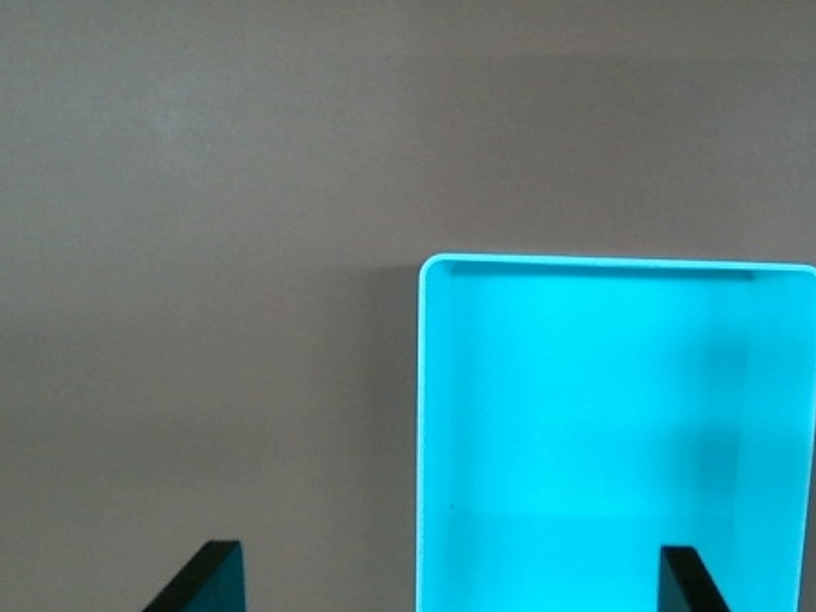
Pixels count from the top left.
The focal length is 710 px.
Query: how far is the turquoise bin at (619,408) away from the gripper tips
Give it in inches.
Result: Approx. 14.7in
